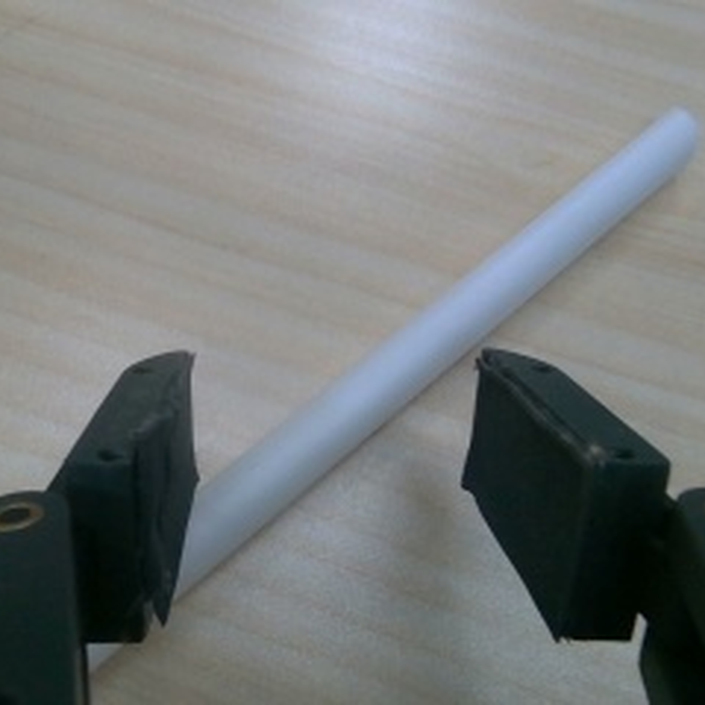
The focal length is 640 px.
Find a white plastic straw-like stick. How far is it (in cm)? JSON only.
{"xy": [274, 474], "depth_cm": 11.6}
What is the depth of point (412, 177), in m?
0.152
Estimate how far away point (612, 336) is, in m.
0.137
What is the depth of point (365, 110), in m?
0.160
